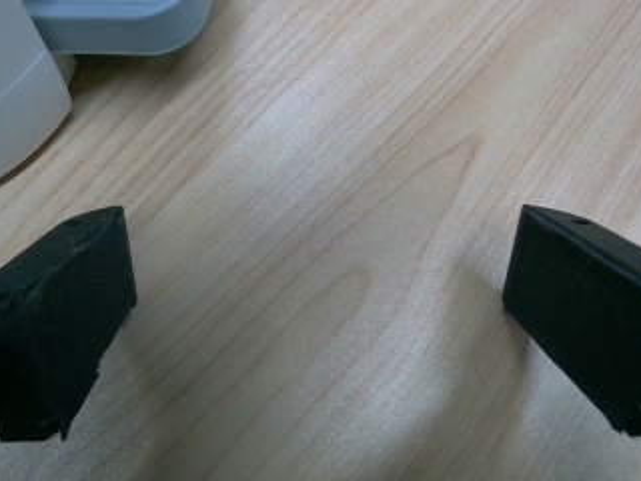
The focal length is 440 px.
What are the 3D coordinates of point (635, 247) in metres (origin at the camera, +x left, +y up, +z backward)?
(-0.052, -0.001, -0.076)

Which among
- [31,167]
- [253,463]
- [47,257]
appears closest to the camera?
[47,257]

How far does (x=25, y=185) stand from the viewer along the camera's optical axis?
0.108m

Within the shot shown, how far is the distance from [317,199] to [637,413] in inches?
2.96

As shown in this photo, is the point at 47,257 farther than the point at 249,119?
No

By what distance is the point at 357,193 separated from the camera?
11.4cm

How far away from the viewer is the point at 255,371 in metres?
0.095

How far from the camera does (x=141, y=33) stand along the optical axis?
93 millimetres

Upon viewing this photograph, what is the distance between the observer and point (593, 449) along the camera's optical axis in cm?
9.4

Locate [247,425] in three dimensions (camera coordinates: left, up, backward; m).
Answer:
(0.015, -0.039, -0.090)

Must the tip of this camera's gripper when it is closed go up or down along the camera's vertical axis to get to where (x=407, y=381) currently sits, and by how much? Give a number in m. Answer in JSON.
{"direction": "down", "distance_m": 0.029}

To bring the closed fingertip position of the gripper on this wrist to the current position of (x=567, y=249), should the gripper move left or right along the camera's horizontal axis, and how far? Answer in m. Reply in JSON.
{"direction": "right", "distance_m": 0.041}

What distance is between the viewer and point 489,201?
0.116 m

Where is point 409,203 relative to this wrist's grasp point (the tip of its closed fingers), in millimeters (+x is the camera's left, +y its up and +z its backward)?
(-21, 12, -2)

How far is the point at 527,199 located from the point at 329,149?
5.3cm

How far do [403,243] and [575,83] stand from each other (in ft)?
0.254

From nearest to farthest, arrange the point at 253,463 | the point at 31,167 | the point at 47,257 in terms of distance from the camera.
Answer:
the point at 47,257, the point at 253,463, the point at 31,167

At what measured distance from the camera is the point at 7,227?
0.338 ft

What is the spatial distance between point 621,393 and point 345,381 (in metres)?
0.049

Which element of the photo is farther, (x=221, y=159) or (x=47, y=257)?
(x=221, y=159)

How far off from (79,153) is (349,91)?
0.077 meters

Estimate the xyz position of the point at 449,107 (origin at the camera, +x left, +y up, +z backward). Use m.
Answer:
(-0.037, 0.038, -0.127)

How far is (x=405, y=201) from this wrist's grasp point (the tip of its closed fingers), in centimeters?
2.3

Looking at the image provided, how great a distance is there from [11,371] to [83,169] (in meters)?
0.068

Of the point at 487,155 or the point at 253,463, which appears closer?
the point at 253,463

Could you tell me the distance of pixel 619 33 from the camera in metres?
0.144

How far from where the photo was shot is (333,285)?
104mm
